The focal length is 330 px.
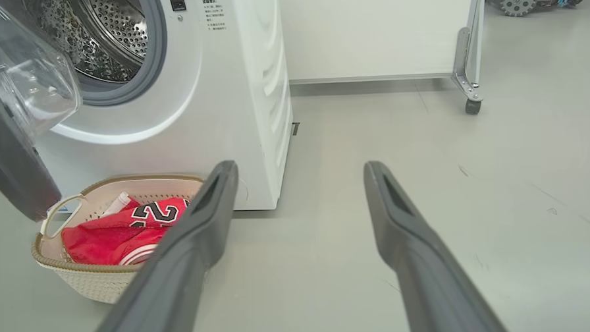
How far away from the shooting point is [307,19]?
3.660 feet

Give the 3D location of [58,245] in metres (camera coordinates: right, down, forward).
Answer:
(-0.450, 0.151, 0.597)

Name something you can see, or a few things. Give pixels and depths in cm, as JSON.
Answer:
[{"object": "washing machine", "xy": [236, 70], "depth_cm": 56.7}]

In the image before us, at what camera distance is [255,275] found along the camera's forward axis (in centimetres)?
65.5

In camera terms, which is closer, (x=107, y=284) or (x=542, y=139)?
(x=107, y=284)

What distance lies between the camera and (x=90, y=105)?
0.632 metres

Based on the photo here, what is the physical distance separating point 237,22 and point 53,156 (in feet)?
1.716

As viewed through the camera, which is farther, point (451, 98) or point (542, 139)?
point (451, 98)

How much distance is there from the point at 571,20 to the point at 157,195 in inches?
94.20

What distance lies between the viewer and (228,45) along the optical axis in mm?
544

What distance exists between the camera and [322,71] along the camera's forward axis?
1204 mm

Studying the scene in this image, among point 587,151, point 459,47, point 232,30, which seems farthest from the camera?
point 459,47

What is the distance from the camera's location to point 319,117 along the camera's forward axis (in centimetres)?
120.2

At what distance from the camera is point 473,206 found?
0.748 metres

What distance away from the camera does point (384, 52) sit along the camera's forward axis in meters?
1.156

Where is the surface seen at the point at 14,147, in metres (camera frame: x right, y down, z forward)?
(-0.285, -0.018, 0.316)

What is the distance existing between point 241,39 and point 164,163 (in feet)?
1.032

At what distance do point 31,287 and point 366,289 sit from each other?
72.1cm
